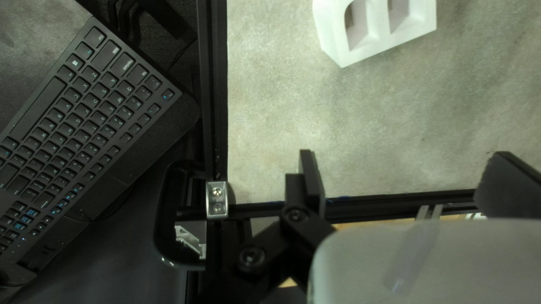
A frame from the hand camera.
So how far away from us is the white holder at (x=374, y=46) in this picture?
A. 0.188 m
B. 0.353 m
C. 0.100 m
A
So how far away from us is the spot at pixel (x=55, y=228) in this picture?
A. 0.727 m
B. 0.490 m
B
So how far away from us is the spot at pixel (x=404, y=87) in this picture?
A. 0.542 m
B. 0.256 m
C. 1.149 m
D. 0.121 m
B
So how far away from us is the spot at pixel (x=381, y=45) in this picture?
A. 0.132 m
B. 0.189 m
B
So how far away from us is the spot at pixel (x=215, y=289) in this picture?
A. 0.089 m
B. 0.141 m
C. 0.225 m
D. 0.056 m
A
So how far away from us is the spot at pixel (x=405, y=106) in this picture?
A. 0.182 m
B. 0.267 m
B
